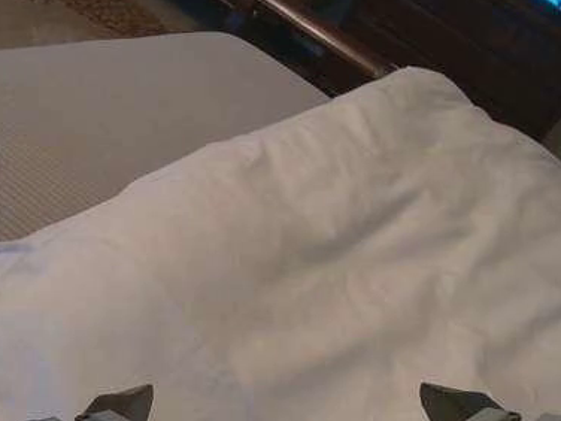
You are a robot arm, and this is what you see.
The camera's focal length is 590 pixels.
- What distance is there between the spot at (x=212, y=130) and the spot at (x=287, y=320)?
Options: 0.435 meters | 0.270 meters | 0.699 meters | 0.168 meters
- 0.699 meters
- Depth estimate for the spot at (x=73, y=269), please.
Options: 0.032 meters | 0.287 meters | 0.138 meters | 0.066 meters
- 0.287 meters
- Is the spot at (x=135, y=72) at a shallower depth than the spot at (x=287, y=320)?
Options: Yes | No
- No
- In terms of depth, which comes first from the camera: the spot at (x=454, y=242) or the spot at (x=424, y=64)?
Options: the spot at (x=454, y=242) | the spot at (x=424, y=64)
- the spot at (x=454, y=242)
- For this image, determine the depth of the spot at (x=212, y=130).
Options: 0.144 meters | 0.279 meters | 0.539 meters | 1.042 meters
- 1.042 meters
